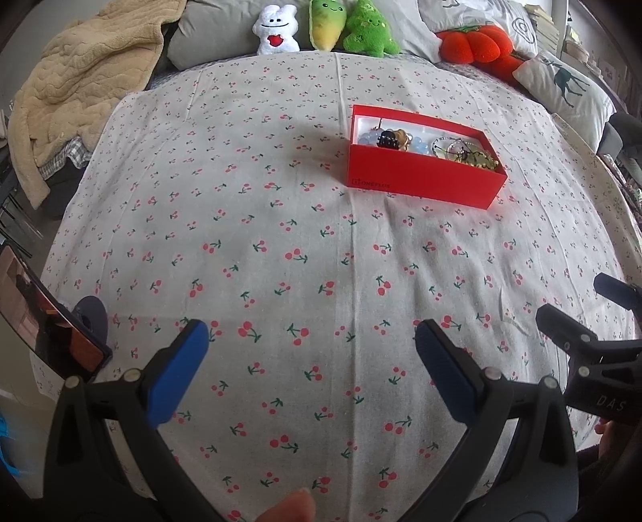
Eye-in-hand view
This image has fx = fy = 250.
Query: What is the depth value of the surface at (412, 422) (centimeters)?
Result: 12.9
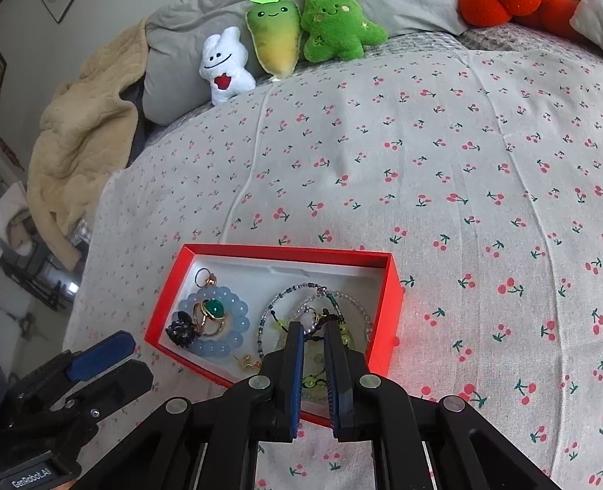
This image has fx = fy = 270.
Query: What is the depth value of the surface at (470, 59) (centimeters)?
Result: 24.9
